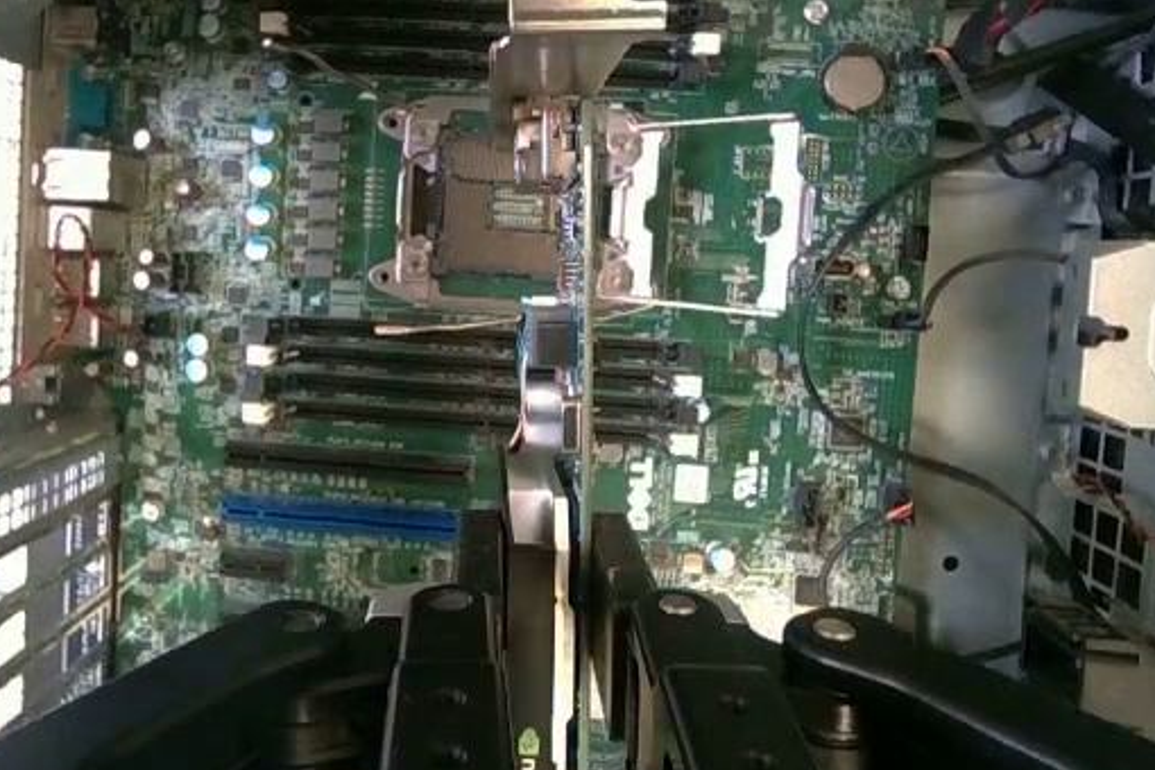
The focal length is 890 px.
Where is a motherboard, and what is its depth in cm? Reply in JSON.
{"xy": [345, 236], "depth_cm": 32.2}
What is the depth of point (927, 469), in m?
0.322
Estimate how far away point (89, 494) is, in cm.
31.2
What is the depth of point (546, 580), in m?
0.138
